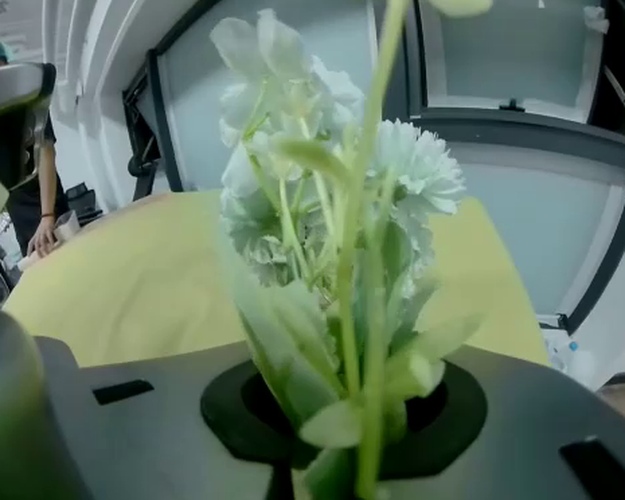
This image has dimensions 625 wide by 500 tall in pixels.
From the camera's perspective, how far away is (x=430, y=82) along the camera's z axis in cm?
55.8

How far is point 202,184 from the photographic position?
1.314 meters

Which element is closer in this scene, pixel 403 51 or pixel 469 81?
pixel 403 51

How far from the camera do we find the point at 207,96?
898 mm

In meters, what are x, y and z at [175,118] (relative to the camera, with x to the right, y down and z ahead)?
(-0.989, -0.862, 1.127)

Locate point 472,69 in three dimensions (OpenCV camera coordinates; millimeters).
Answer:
(594, -686, 441)

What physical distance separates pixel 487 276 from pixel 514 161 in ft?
1.775

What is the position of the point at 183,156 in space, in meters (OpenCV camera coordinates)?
(-0.952, -0.637, 1.275)

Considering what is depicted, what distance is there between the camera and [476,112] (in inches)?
14.44

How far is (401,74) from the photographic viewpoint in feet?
1.336

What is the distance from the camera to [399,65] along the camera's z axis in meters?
0.392

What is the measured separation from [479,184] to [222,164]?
4.197 feet

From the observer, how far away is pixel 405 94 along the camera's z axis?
1.428 ft

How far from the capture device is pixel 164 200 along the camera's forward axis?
774 millimetres

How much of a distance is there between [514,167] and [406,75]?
17.62 inches

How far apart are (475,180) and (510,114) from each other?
24.2 centimetres

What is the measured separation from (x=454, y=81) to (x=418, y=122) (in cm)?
37.9

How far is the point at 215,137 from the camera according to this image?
1.025m

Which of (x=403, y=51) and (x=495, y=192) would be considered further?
(x=495, y=192)

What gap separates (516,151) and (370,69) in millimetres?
557
